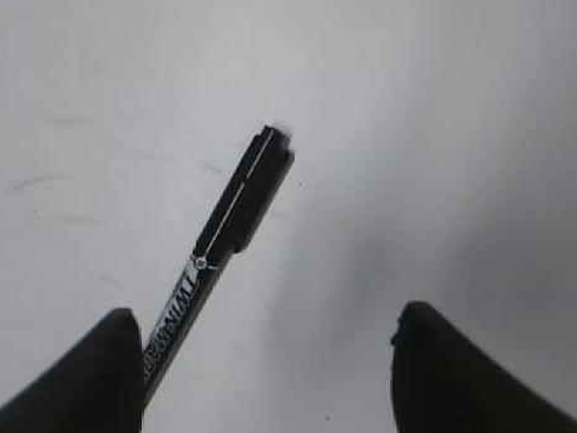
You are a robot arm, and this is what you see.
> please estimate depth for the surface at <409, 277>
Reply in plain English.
The distance between the lens and the surface at <409, 277> is 17.8 centimetres.
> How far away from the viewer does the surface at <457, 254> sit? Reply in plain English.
In camera coordinates, the surface at <457, 254> has a depth of 17.5 centimetres.
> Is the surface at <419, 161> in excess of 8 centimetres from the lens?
yes
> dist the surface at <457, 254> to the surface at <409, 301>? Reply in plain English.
The surface at <457, 254> and the surface at <409, 301> sit about 1.9 centimetres from each other.
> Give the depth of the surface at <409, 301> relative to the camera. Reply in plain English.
The camera is separated from the surface at <409, 301> by 17.9 centimetres.
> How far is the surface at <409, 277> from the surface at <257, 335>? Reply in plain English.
Measured in 3D, the distance from the surface at <409, 277> to the surface at <257, 335> is 4.9 centimetres.
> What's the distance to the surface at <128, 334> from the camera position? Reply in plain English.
The estimated depth of the surface at <128, 334> from the camera is 10.7 centimetres.
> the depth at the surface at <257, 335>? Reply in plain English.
The camera's distance to the surface at <257, 335> comes out to 18.7 centimetres.
